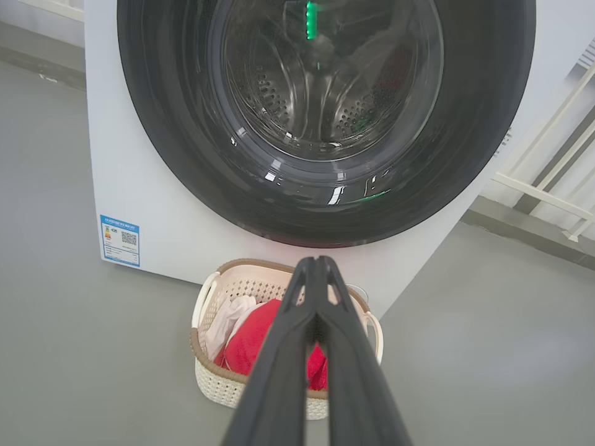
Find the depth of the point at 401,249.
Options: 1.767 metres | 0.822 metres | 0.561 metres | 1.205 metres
0.561 metres
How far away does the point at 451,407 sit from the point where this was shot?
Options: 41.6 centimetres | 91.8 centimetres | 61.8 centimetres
61.8 centimetres
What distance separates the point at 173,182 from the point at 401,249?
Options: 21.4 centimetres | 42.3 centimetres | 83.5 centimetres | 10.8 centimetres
42.3 centimetres
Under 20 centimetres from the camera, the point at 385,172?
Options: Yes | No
No
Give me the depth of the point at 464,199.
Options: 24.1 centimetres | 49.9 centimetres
49.9 centimetres
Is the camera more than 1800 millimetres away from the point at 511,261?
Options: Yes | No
No
